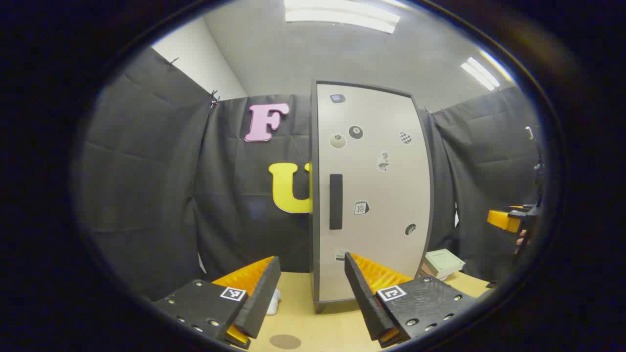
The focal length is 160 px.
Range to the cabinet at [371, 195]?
I'd say 0.419 m.
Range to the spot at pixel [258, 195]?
I'd say 0.889 m.
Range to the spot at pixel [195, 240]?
I'd say 0.718 m.
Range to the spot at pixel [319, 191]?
I'd say 0.417 m.
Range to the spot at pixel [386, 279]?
I'd say 0.089 m.
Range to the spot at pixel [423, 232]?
I'd say 0.415 m.
